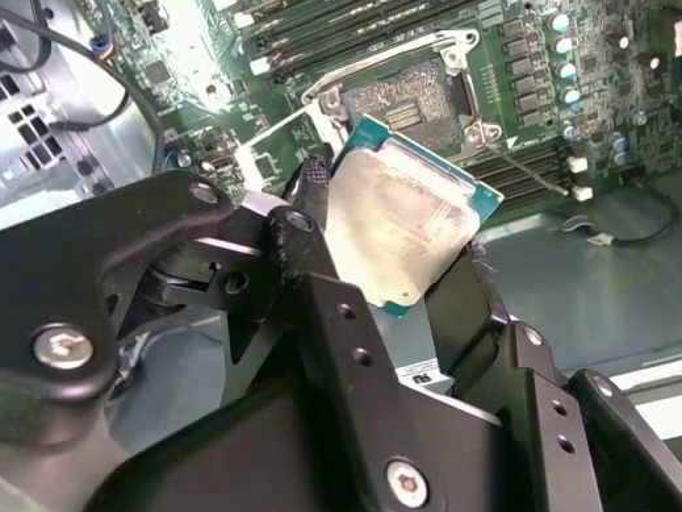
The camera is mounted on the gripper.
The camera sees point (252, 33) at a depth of 27.5cm.
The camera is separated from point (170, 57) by 29.0cm.
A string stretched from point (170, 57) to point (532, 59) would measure 19.9cm.
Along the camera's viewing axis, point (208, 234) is 10.0cm out.
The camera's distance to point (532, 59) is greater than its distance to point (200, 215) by 18.4cm.
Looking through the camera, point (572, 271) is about 28.5cm away.
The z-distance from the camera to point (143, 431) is 31.2cm.
